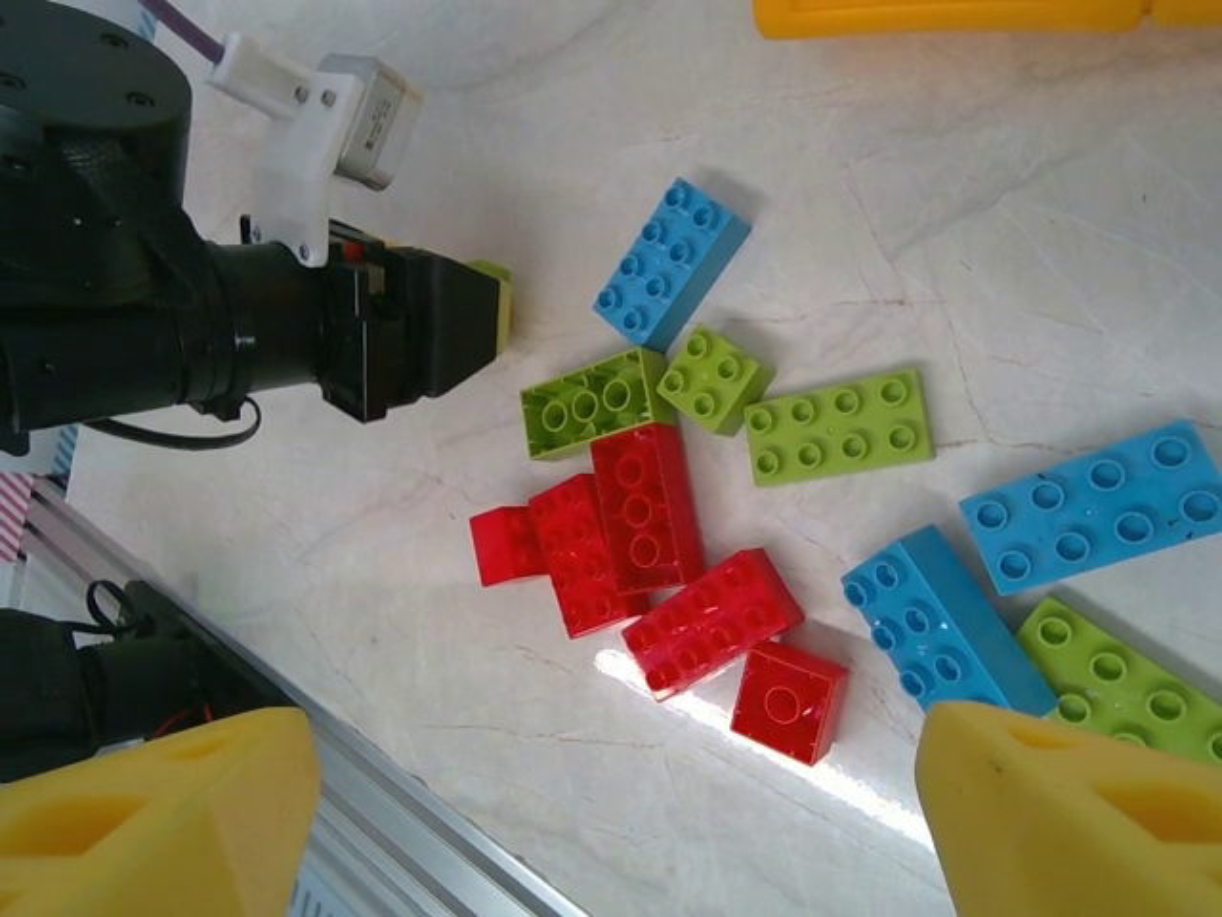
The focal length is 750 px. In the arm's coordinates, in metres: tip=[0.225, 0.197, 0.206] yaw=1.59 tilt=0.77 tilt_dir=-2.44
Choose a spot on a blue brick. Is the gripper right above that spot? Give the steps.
Blue brick: at (951, 650)
Spot straight below the gripper: (897, 621)
Offset right in the image ≈ 0.017 m
Offset up in the image ≈ -0.007 m
Image right, in the arm's axes = (cos(yaw), sin(yaw)) = (cos(1.59), sin(1.59)) = (-0.019, 1.000)
Image up, in the arm's axes = (-sin(yaw), cos(yaw)) = (-1.000, -0.019)
Move = offset right × image right + offset up × image up = 0.017 × (-0.019, 1.000) + (-0.007) × (-1.000, -0.019) = (0.007, 0.017) m
Target = tip + move = (0.225, 0.197) + (0.007, 0.017) = (0.232, 0.214) m
Length of the move = √(0.007² + 0.017²) = 0.018 m
Lined up (within 0.02 m)? 0.018 < 0.02, so yes
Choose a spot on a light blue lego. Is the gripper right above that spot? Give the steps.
Light blue lego: at (1127, 501)
Spot straight below the gripper: (897, 621)
Offset right in the image ≈ 0.064 m
Offset up in the image ≈ 0.036 m
Image right, in the arm's axes = (cos(yaw), sin(yaw)) = (cos(1.59), sin(1.59)) = (-0.019, 1.000)
Image up, in the arm's axes = (-sin(yaw), cos(yaw)) = (-1.000, -0.019)
Move = offset right × image right + offset up × image up = 0.064 × (-0.019, 1.000) + 0.036 × (-1.000, -0.019) = (-0.037, 0.063) m
Target = tip + move = (0.225, 0.197) + (-0.037, 0.063) = (0.188, 0.260) m
Length of the move = √((-0.037)² + 0.063²) = 0.073 m
Lined up (within 0.02 m)? 0.073 ≥ 0.02, so no
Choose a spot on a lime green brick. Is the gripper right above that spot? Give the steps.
Lime green brick: at (604, 400)
Spot straight below the gripper: (897, 621)
Offset right in the image ≈ -0.111 m
Offset up in the image ≈ 0.086 m
Image right, in the arm's axes = (cos(yaw), sin(yaw)) = (cos(1.59), sin(1.59)) = (-0.019, 1.000)
Image up, in the arm's axes = (-sin(yaw), cos(yaw)) = (-1.000, -0.019)
Move = offset right × image right + offset up × image up = -0.111 × (-0.019, 1.000) + 0.086 × (-1.000, -0.019) = (-0.084, -0.113) m
Target = tip + move = (0.225, 0.197) + (-0.084, -0.113) = (0.141, 0.084) m
Length of the move = √((-0.084)² + (-0.113)²) = 0.141 m
Lined up (within 0.02 m)? 0.141 ≥ 0.02, so no
